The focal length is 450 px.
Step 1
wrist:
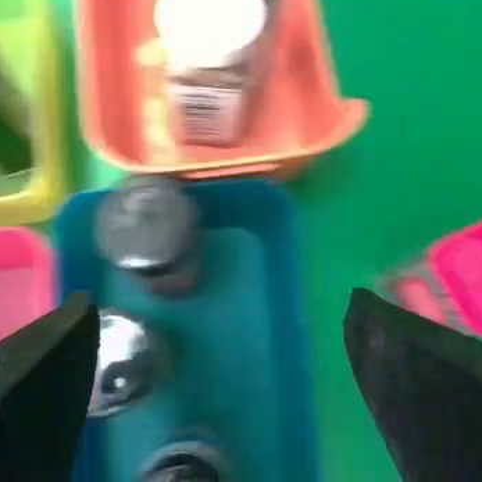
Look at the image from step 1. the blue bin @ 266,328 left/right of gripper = right
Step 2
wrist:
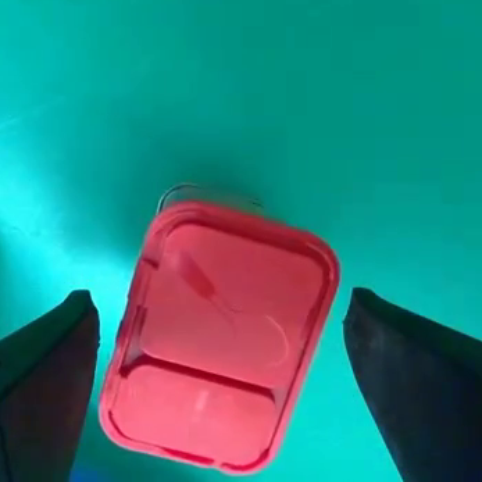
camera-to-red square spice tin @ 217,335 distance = 4 inches
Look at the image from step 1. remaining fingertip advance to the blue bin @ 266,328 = 6 inches
